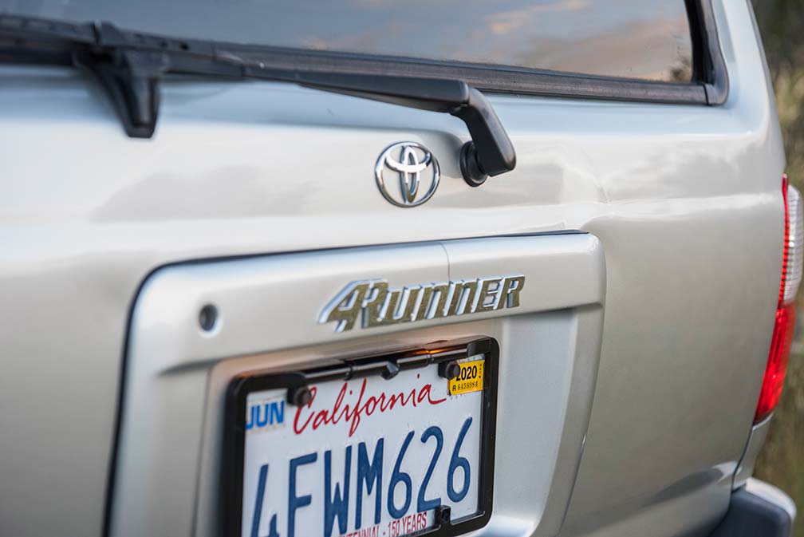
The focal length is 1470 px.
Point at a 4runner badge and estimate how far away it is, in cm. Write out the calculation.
Position in the image: (419, 302)
Endpoints: (321, 313), (521, 290)
Apparent span = sqrt((521 - 321)^2 + (313 - 290)^2) = 201 px
True span ≈ 18.2 cm
Depth = focal length * true span / apparent span = 1470 * 18.2 / 201 = 133.1 cm
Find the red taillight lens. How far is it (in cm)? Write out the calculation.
Position in the image: (777, 361)
Endpoints: (761, 420), (790, 304)
Apparent span = sqrt((790 - 761)^2 + (420 - 304)^2) = 120 px
True span ≈ 14.6 cm
Depth = focal length * true span / apparent span = 1470 * 14.6 / 120 = 178.8 cm
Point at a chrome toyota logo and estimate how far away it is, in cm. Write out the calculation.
Position in the image: (407, 174)
Endpoints: (405, 206), (408, 141)
Apparent span = sqrt((408 - 405)^2 + (206 - 141)^2) = 65 px
True span ≈ 5.9 cm
Depth = focal length * true span / apparent span = 1470 * 5.9 / 65 = 133.4 cm
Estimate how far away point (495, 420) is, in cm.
146.8
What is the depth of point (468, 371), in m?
1.43
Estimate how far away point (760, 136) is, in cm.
172.2
